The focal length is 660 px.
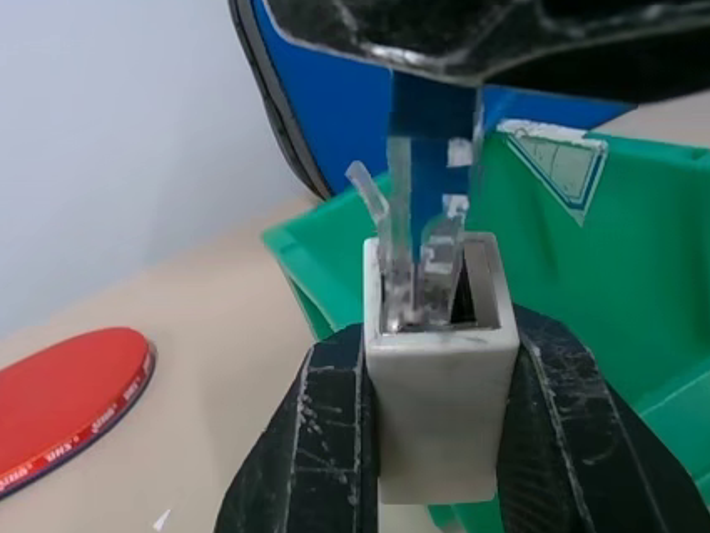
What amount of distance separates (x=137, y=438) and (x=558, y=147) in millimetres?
247

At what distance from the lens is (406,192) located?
0.07 m

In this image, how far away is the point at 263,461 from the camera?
0.06 metres

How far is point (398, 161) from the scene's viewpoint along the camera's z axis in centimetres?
6.6

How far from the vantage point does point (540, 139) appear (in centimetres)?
25.7

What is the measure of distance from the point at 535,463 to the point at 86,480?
1.001 feet

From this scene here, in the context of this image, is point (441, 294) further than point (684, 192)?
No

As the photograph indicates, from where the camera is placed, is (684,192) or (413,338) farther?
(684,192)

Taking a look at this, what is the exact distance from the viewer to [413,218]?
0.07 m

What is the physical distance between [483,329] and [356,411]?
1.9 centimetres

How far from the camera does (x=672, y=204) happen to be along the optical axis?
7.70 inches

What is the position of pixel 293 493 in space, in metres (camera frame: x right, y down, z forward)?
(-0.006, 0.021, 0.059)

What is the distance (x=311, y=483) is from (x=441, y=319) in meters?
0.03

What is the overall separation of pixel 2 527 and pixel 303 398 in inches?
12.20

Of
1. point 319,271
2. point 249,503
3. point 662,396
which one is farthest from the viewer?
point 319,271

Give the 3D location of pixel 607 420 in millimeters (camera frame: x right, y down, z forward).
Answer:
(25, 15, 63)

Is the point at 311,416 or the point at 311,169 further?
the point at 311,169

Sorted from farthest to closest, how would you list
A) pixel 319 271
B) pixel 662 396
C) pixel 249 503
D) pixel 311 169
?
pixel 311 169
pixel 319 271
pixel 662 396
pixel 249 503

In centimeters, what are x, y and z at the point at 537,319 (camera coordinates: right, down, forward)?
(2.2, 0.7, 7.9)

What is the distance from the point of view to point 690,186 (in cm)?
18.5

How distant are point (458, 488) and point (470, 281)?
1.15 inches

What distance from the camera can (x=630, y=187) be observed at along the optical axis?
214mm

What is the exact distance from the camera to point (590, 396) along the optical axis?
0.07m
